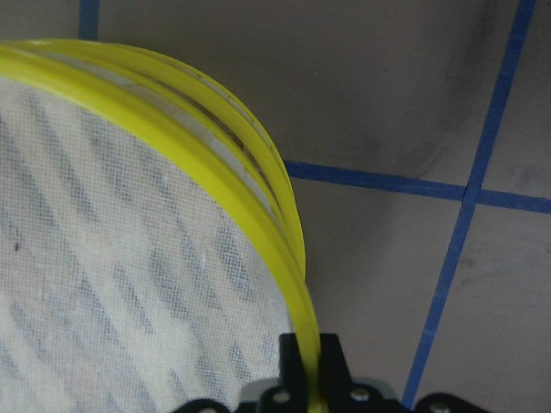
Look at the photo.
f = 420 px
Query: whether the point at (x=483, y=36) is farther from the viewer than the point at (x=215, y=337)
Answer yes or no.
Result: yes
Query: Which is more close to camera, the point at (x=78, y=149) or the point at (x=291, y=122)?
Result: point at (x=78, y=149)
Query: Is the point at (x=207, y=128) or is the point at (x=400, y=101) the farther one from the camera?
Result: point at (x=400, y=101)
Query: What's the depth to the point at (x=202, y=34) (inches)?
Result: 9.1
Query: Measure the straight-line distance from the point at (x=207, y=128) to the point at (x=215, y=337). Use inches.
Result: 3.8
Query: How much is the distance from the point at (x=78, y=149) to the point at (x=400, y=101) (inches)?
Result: 7.1
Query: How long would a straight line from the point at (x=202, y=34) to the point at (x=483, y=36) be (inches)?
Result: 6.4
